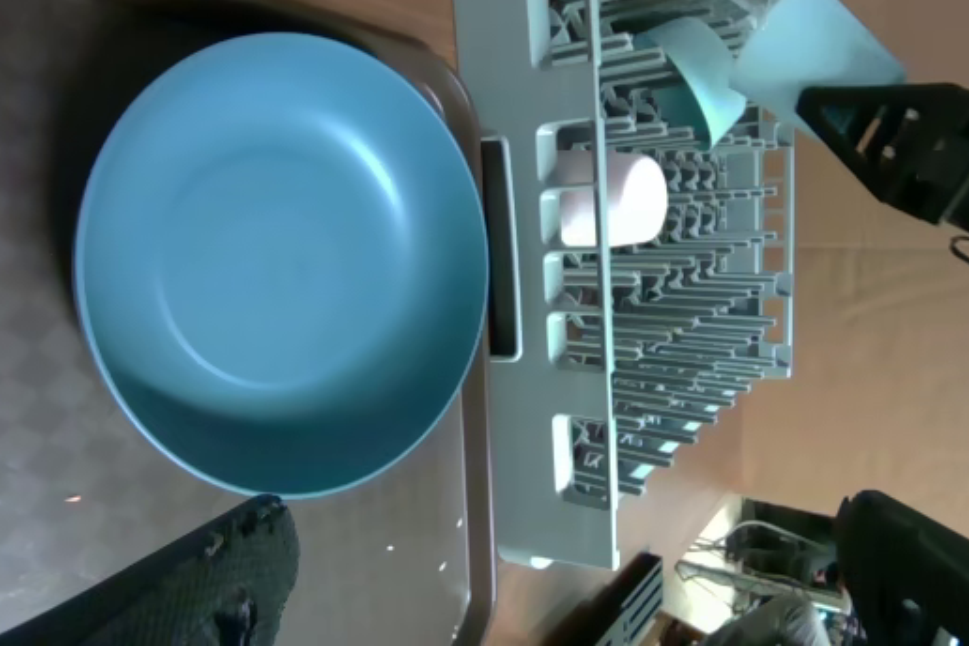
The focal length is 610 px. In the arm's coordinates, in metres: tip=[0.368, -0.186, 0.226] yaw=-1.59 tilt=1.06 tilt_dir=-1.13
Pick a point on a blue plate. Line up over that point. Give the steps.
Blue plate: pixel (280, 248)
Spot straight below the gripper: (17, 376)
Error right in the image ≈ 0.102 m
Error up in the image ≈ 0.050 m
Image right, in the arm's axes = (cos(yaw), sin(yaw)) = (cos(-1.59), sin(-1.59)) = (-0.019, -1.000)
Image up, in the arm's axes = (-sin(yaw), cos(yaw)) = (1.000, -0.019)
Move = error right × image right + error up × image up = 0.102 × (-0.019, -1.000) + 0.050 × (1.000, -0.019) = (0.048, -0.103) m
Target = tip + move = (0.368, -0.186) + (0.048, -0.103) = (0.416, -0.289) m
Length of the move = √(0.048² + (-0.103)²) = 0.114 m
Lined up before moving (within 0.02 m)? 0.114 ≥ 0.02, so no
